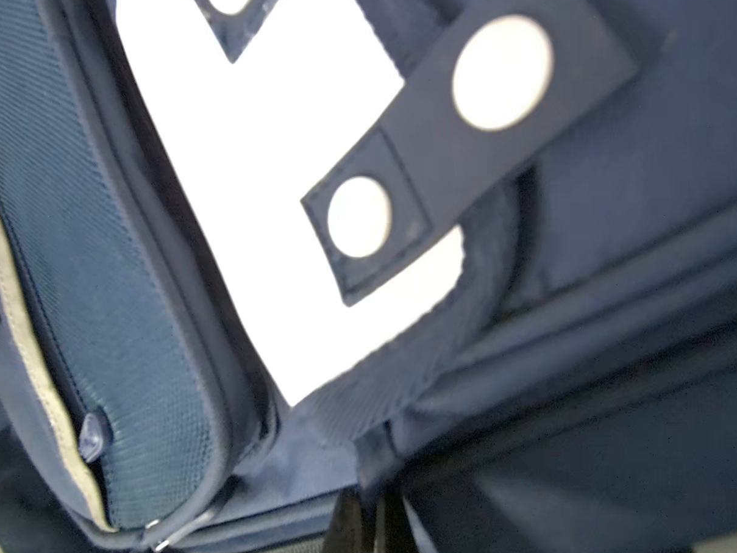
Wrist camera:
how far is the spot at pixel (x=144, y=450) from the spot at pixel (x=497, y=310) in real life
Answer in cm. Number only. 11.6
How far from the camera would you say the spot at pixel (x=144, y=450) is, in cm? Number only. 12.7
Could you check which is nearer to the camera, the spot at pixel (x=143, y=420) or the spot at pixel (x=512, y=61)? spot at pixel (x=512, y=61)
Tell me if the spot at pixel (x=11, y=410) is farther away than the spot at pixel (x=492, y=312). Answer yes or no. yes
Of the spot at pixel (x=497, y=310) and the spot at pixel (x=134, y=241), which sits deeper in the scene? spot at pixel (x=134, y=241)
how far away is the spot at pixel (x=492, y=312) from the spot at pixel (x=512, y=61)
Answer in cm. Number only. 3.6
